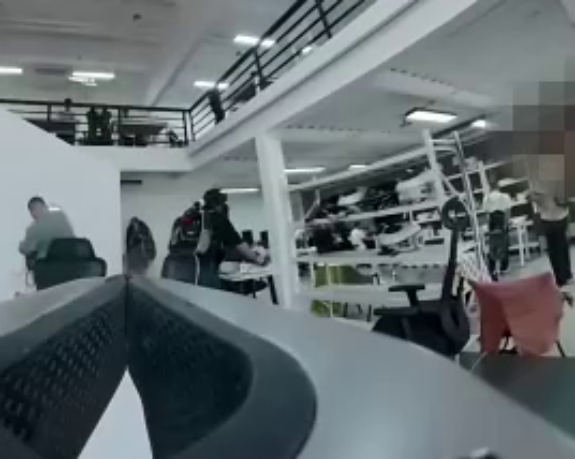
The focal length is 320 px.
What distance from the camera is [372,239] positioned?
8816 mm

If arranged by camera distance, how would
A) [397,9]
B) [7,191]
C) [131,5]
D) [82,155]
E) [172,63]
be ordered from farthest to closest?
[172,63]
[131,5]
[82,155]
[7,191]
[397,9]

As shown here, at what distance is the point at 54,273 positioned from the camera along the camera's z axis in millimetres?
1838

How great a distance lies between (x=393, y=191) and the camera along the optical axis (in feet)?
10.668

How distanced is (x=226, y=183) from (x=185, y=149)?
1.539 metres

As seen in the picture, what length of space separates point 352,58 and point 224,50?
5499 mm

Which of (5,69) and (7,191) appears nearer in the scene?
(7,191)

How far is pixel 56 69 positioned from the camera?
6.190m

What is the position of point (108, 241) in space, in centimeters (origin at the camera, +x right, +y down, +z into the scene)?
(-218.9, 25.8, 378.8)

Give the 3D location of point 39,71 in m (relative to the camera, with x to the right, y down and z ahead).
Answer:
(-6.211, -3.913, 6.002)

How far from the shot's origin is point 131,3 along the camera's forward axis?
16.816ft

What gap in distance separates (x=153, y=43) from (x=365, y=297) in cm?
720.5

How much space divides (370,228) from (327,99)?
586.4 cm

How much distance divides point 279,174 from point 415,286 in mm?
2310

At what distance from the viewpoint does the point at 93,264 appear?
203.4 cm

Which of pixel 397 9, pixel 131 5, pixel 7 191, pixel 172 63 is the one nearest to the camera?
pixel 397 9

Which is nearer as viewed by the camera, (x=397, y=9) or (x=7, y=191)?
(x=397, y=9)

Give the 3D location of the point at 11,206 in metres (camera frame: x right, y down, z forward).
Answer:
(-3.179, -0.057, 2.972)

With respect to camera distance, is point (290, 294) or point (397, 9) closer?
point (397, 9)

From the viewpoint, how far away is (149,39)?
654.4 cm

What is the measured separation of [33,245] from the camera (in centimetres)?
253.2

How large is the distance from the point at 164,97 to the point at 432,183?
8.038m

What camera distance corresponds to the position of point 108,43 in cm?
616.9
